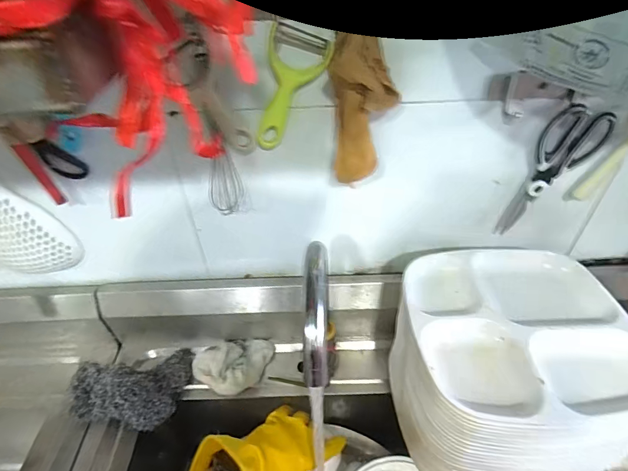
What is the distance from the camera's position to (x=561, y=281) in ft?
1.637

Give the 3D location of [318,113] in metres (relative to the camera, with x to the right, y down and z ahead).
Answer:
(0.005, -0.146, 0.455)

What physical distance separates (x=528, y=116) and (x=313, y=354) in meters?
0.378

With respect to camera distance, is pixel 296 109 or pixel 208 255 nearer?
pixel 296 109

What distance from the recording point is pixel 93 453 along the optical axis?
1.796 ft

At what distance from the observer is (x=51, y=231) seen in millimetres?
546

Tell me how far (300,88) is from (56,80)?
32.1cm

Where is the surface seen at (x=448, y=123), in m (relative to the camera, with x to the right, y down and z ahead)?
(0.166, -0.139, 0.468)

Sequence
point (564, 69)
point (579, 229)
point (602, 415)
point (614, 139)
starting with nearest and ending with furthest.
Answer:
point (564, 69), point (602, 415), point (614, 139), point (579, 229)

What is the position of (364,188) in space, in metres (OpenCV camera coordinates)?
(0.070, -0.066, 0.524)

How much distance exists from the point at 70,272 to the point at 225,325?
0.894 feet

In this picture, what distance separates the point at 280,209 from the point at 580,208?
44.6 cm

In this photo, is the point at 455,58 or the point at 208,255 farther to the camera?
the point at 208,255

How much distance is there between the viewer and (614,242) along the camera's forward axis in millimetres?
602

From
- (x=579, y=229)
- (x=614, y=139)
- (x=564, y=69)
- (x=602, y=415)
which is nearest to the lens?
(x=564, y=69)

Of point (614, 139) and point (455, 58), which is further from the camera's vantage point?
point (614, 139)

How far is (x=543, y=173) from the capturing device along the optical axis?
49.5cm

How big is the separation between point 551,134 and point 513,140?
0.135ft

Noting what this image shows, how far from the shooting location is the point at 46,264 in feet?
1.820

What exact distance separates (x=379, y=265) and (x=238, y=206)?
0.822 ft

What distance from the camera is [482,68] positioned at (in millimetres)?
420

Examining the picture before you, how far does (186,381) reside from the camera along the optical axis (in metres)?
0.622

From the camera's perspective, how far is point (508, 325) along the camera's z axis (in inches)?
17.56
